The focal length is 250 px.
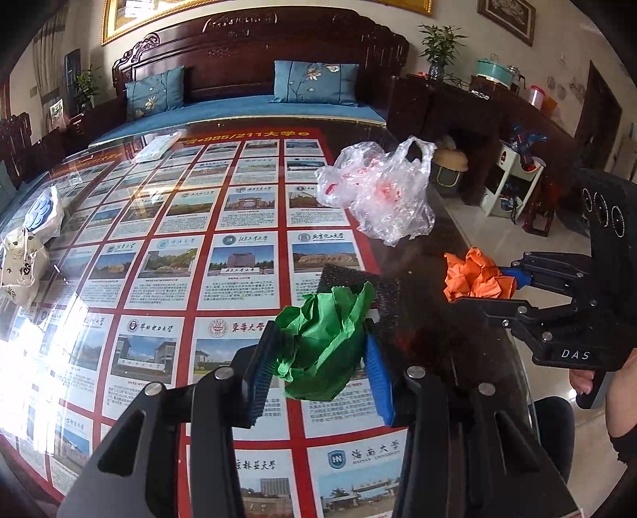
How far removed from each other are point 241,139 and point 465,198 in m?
1.497

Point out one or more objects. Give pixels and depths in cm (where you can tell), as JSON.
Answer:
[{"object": "crumpled green paper ball", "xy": [325, 343], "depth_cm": 10.8}, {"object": "glass table", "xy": [458, 339]}, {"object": "clear plastic bag", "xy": [378, 191]}, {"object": "wooden sofa", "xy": [255, 80], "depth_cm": 118.6}]

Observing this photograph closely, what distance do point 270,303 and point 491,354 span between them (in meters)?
0.210

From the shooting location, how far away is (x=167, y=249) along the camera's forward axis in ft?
0.751

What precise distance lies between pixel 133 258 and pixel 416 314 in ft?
0.980

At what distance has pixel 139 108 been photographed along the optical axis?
1.058m

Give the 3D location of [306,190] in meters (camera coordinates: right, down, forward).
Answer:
(-0.018, -0.103, 0.324)

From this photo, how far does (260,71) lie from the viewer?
1144 mm

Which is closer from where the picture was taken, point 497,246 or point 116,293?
point 116,293

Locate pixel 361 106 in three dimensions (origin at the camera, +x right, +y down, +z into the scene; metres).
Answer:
(0.238, -0.917, 1.185)

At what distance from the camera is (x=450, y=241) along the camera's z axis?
28.2 cm

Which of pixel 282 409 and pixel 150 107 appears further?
pixel 150 107

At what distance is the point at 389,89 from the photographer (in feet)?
2.852

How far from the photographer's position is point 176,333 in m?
0.169

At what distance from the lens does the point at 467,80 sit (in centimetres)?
109.2

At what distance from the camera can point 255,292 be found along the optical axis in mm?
205

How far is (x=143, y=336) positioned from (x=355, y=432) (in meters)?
0.181

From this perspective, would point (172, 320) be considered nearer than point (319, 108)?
Yes
